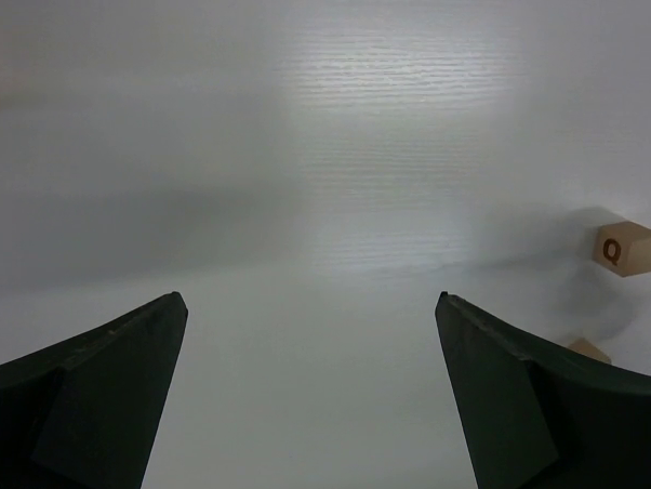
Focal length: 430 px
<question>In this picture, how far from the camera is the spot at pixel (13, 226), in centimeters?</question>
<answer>24 cm</answer>
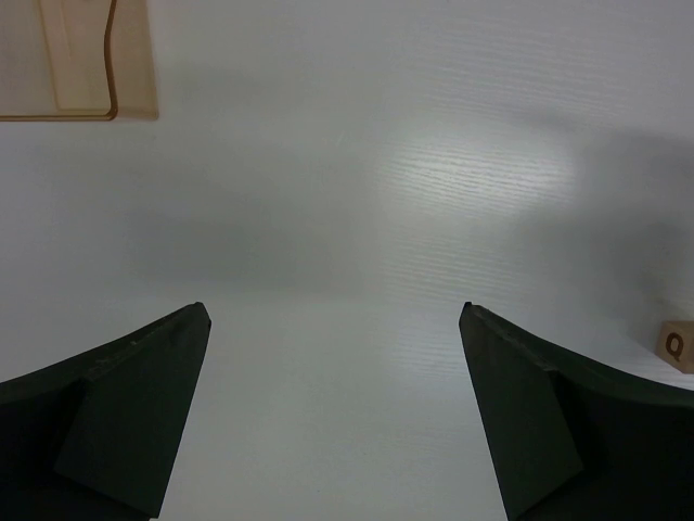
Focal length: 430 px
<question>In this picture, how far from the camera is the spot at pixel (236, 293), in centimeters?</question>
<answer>31 cm</answer>
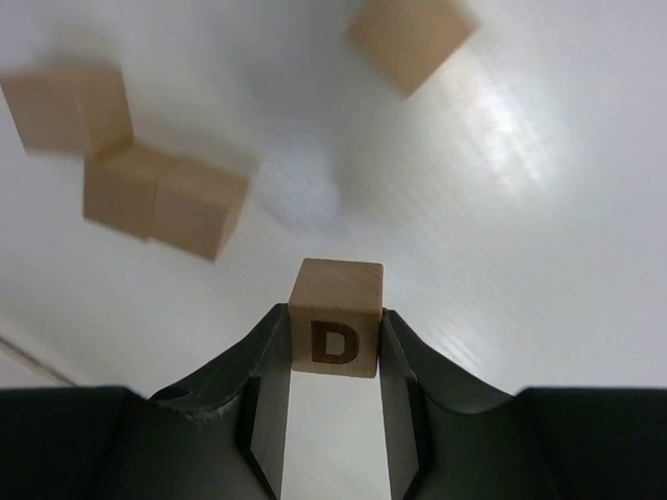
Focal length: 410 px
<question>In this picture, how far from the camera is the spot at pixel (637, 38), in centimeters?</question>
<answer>14 cm</answer>
